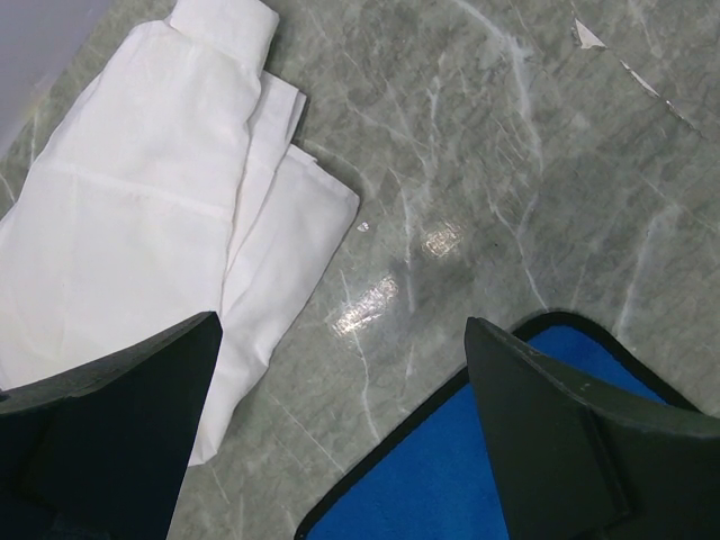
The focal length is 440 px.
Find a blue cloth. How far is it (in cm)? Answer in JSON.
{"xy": [431, 489], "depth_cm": 29.9}
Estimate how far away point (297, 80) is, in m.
0.31
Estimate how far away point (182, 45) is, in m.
0.28
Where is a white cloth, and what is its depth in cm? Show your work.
Location: (136, 231)
Opposite edges: (47, 145), (306, 299)
Span in the image = sqrt((306 - 47)^2 + (299 - 145)^2) = 301 px
Actual span ≈ 23.1 cm
Distance = focal length * actual span / span in the image = 440 * 23.1 / 301 = 33.8 cm
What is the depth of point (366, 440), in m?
0.32
